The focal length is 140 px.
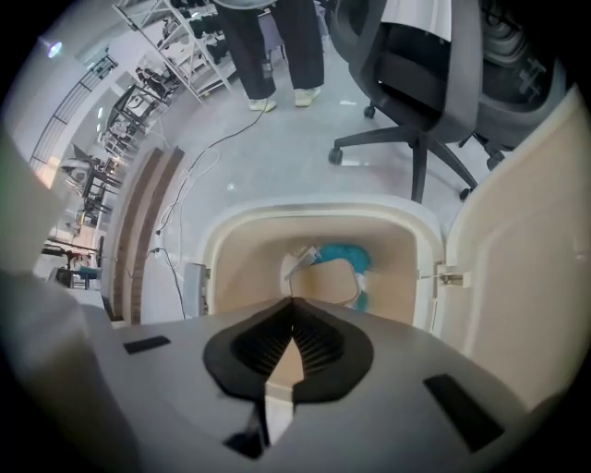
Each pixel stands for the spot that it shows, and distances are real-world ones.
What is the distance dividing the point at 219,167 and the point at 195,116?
1325 millimetres

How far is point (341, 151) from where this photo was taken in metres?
0.516

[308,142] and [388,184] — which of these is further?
[308,142]

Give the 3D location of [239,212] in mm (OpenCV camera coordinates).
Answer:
(-59, -20, 140)

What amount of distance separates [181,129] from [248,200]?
173.5cm

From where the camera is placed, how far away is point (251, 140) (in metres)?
0.734

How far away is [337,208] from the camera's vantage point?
123 mm

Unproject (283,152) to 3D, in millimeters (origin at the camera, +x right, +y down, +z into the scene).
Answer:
(-59, -394, 643)

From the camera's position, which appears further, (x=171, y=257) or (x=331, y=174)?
(x=171, y=257)

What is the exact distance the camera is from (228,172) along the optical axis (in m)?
0.719

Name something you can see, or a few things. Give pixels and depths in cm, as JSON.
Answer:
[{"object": "container", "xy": [328, 273], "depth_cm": 31.4}]

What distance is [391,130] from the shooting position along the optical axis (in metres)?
0.376

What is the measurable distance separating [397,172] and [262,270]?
24.32 inches

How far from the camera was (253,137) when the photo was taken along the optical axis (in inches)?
29.11

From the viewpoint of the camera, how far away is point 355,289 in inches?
11.24

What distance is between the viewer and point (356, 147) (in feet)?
1.786

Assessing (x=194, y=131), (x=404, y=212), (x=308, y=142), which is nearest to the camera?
(x=404, y=212)

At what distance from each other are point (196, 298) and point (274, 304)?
101 millimetres
